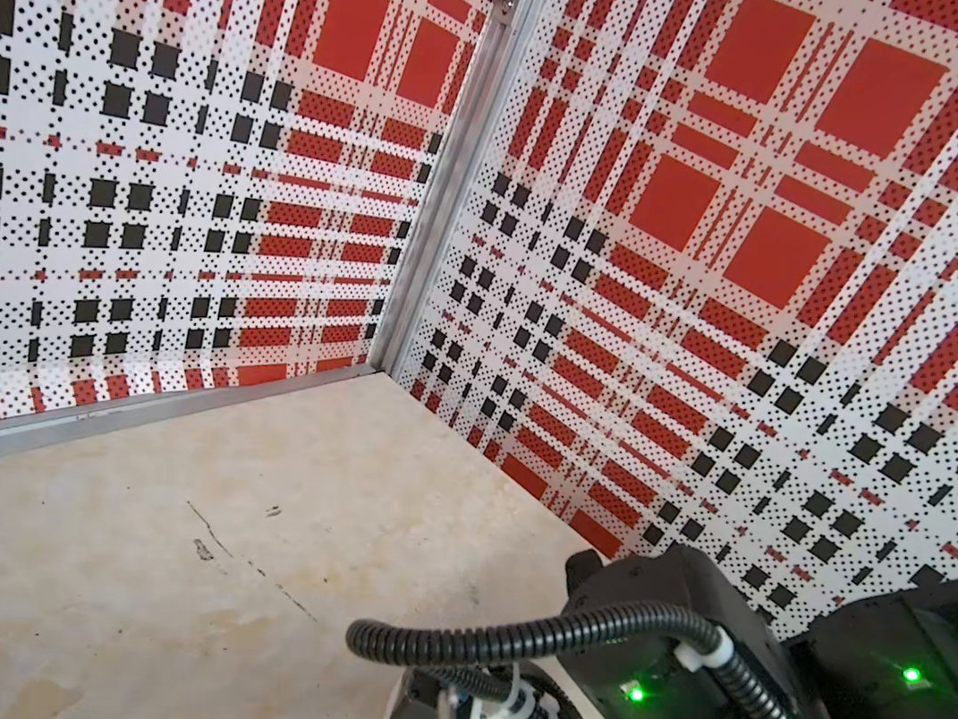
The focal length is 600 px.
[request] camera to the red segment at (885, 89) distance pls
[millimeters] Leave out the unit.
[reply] 521
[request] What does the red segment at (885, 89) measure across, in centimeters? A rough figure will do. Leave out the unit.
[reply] 6
